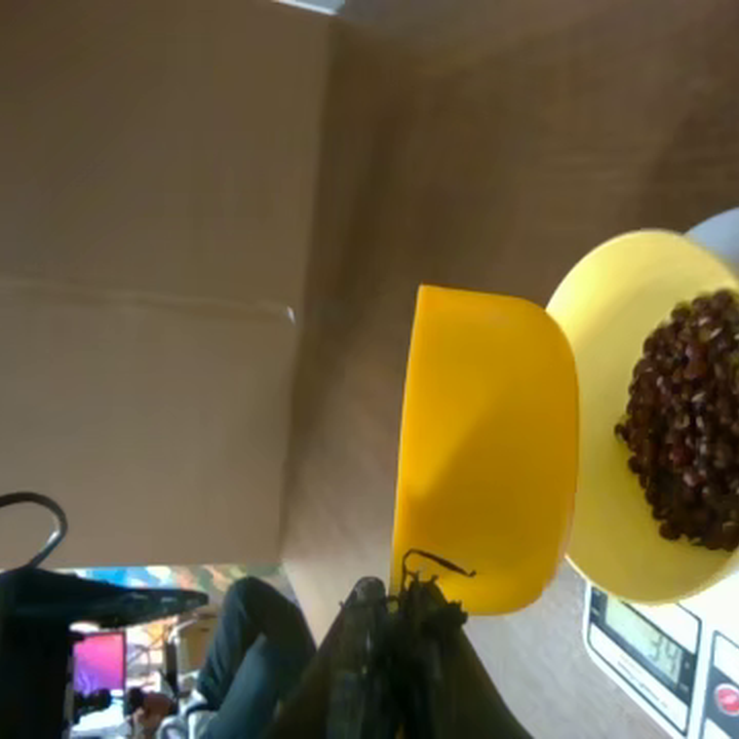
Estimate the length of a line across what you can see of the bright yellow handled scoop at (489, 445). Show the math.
True size ≈ 6.0 cm
Edges: (474, 611), (503, 297)
Size in the image = sqrt((503 - 474)^2 + (611 - 297)^2) = 315 px
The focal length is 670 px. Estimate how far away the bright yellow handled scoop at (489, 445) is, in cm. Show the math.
Depth = focal length * true size / size in the image = 670 * 6.0 / 315 = 12.8 cm
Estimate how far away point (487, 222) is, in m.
0.485
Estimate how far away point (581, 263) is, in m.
0.238
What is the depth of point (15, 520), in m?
0.919
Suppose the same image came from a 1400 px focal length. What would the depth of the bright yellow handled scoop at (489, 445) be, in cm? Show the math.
Depth = focal length * true size / size in the image = 1400 * 6.0 / 315 = 26.7 cm
